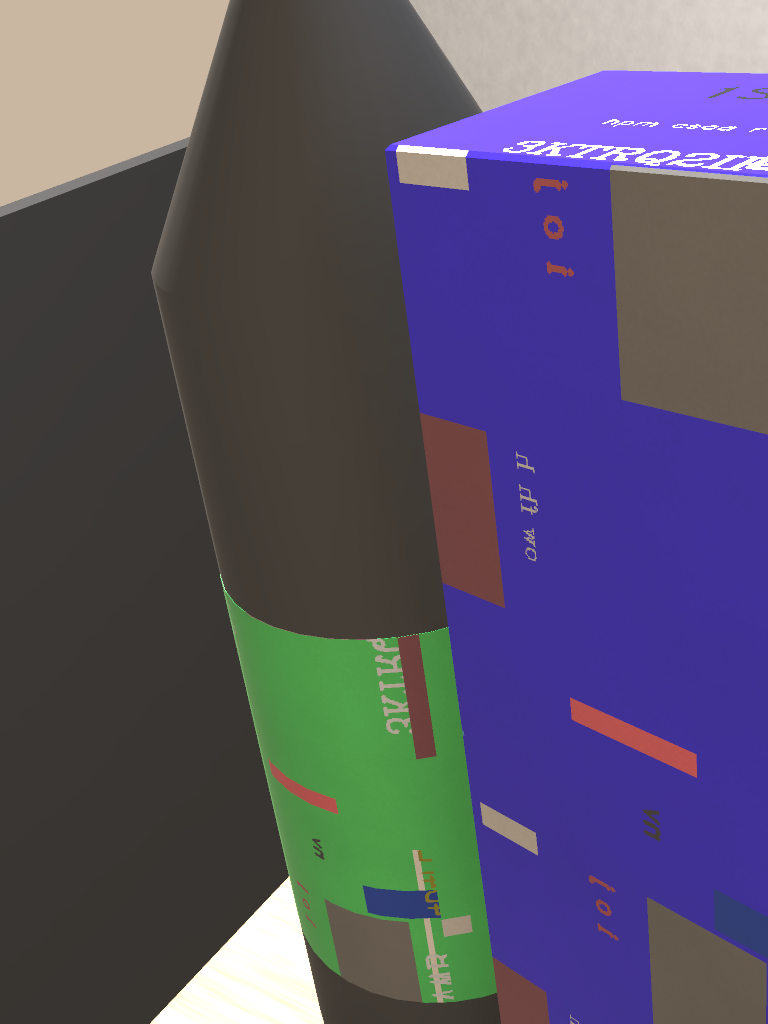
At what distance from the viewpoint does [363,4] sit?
0.793 ft

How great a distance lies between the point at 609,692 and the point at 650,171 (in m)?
0.090

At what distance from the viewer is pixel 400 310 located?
0.793 feet

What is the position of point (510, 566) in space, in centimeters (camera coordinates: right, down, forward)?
(2.2, 0.9, 21.9)

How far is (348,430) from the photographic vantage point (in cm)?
25.2

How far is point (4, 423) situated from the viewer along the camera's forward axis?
2.280 feet

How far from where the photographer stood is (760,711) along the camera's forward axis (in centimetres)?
19.0

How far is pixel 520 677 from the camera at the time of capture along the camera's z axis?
0.231 meters

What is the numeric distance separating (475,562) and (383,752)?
0.082 m

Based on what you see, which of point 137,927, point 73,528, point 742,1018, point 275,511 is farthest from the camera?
point 137,927

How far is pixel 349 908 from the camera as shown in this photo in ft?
1.057

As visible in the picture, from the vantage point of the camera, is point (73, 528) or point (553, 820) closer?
point (553, 820)

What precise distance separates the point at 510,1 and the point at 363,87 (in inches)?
192.01

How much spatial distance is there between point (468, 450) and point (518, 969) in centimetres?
12.8

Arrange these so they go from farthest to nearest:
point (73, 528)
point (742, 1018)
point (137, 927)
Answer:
point (137, 927), point (73, 528), point (742, 1018)

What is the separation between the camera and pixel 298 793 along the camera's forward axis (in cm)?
31.3

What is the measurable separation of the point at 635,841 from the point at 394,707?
0.242 feet

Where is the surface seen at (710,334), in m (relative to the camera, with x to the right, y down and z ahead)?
(0.044, -0.024, 0.168)

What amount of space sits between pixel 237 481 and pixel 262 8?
3.74 inches

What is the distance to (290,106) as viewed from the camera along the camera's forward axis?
240mm

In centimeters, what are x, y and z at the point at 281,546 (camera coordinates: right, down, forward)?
(-2.2, 0.7, 27.1)

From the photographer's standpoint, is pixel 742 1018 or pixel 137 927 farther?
pixel 137 927

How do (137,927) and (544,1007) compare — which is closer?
(544,1007)
